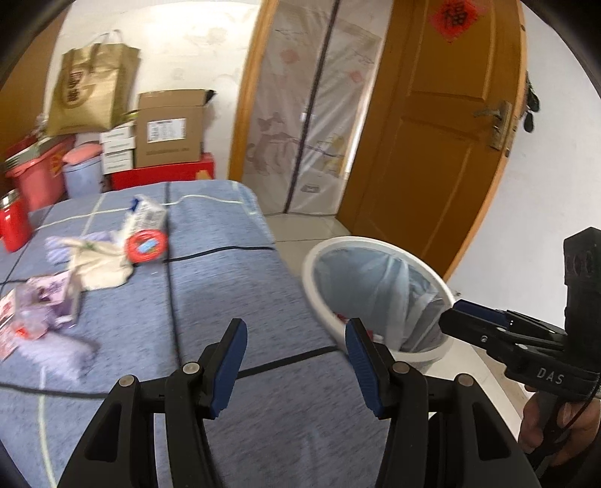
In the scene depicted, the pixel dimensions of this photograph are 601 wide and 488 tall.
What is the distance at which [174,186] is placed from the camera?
42.2 centimetres

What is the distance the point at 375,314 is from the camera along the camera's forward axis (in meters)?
0.414

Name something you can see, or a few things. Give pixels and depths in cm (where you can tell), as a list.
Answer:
- gold paper bag (91,89)
- milk carton (144,216): 21.5 cm
- curtained doorway (312,113): 114.5 cm
- blue-covered table (226,285): 24.0 cm
- wooden door (443,124): 65.7 cm
- red jar (13,218)

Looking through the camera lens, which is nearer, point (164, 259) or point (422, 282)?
point (164, 259)

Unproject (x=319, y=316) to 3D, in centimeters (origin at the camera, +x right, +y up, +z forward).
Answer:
(2.3, -5.7, 23.9)

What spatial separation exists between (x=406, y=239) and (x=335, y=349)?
0.876m

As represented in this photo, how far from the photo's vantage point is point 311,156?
1.333 m

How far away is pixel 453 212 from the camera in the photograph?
663mm

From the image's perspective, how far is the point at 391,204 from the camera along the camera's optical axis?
1064 millimetres

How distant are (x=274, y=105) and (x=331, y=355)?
1270 millimetres

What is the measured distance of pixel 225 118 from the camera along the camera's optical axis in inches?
30.74

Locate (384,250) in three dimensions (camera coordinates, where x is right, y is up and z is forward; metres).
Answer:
(0.154, 0.022, 0.395)

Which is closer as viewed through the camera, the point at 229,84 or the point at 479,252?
the point at 229,84

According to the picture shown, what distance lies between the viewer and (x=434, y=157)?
29.30 inches

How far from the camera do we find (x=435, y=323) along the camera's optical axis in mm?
311

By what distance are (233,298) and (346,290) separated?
23.4 centimetres

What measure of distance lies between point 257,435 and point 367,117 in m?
1.582

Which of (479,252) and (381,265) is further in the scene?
(479,252)
